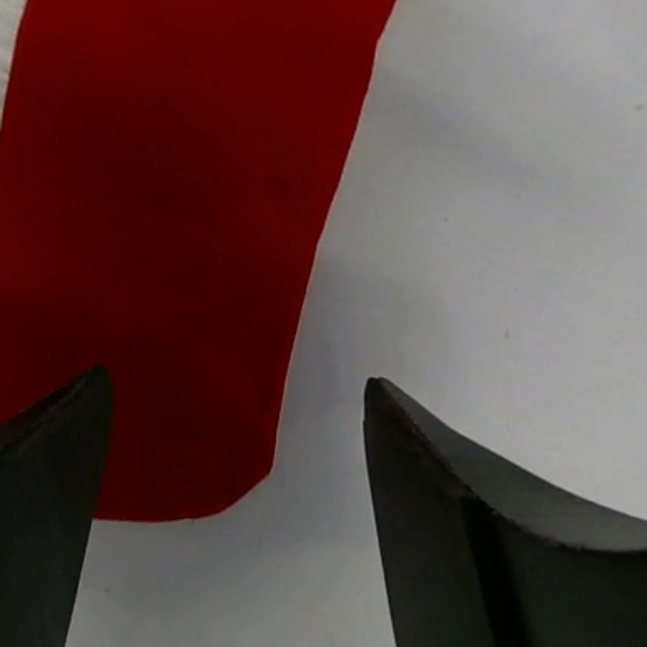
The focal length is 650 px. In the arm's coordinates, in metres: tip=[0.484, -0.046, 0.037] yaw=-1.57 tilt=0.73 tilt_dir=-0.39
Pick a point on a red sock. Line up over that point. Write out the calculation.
Red sock: at (195, 42)
Spot straight below the gripper: (215, 366)
Error right in the picture ≈ -0.007 m
Error up in the picture ≈ 0.076 m
Picture right, in the arm's axes = (cos(yaw), sin(yaw)) = (cos(-1.57), sin(-1.57)) = (0.001, -1.000)
Picture up, in the arm's axes = (-sin(yaw), cos(yaw)) = (1.000, 0.001)
Move = error right × picture right + error up × picture up = -0.007 × (0.001, -1.000) + 0.076 × (1.000, 0.001) = (0.076, 0.007) m
Target = tip + move = (0.484, -0.046) + (0.076, 0.007) = (0.560, -0.039) m
Length of the move = √(0.076² + 0.007²) = 0.076 m
Lined up before the move (within 0.02 m)? 0.076 ≥ 0.02, so no
